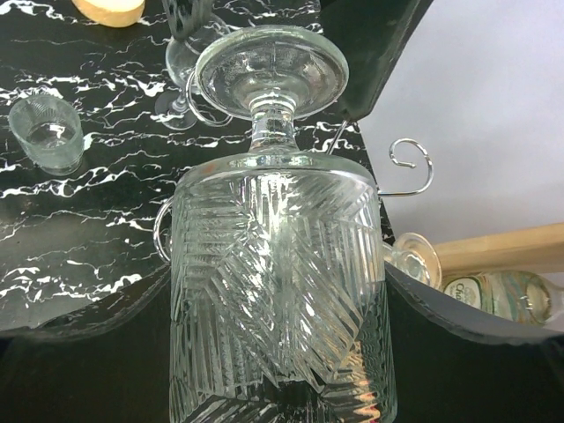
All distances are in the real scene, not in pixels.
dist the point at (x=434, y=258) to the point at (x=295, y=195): 24.7 cm
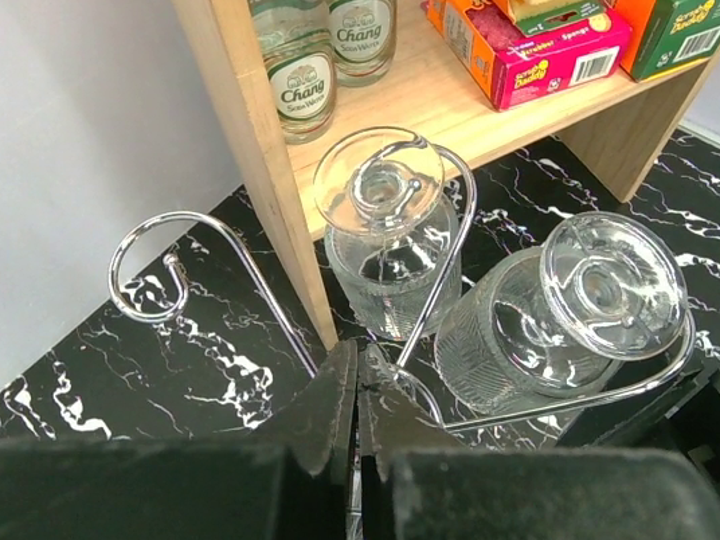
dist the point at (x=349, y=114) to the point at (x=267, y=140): 15.2 cm
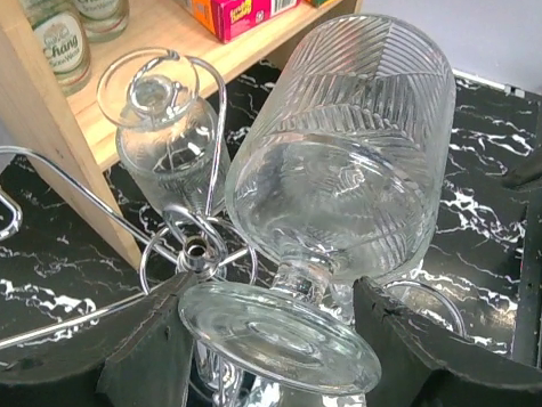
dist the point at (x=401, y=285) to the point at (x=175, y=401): 47.9 cm
